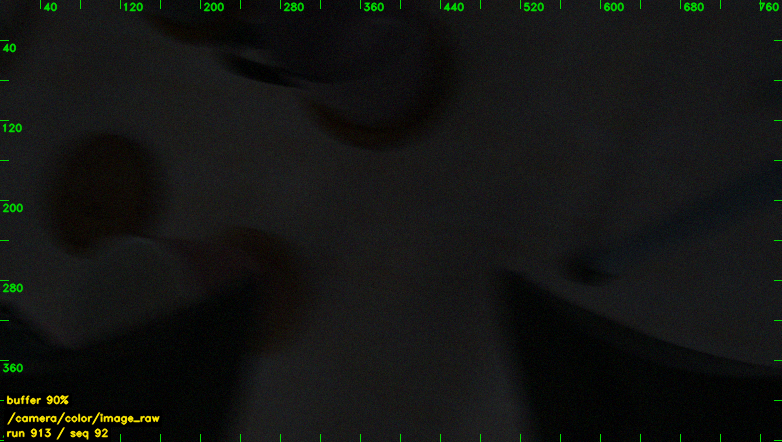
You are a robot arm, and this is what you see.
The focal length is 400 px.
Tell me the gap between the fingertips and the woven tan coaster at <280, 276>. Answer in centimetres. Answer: 16.7 cm.
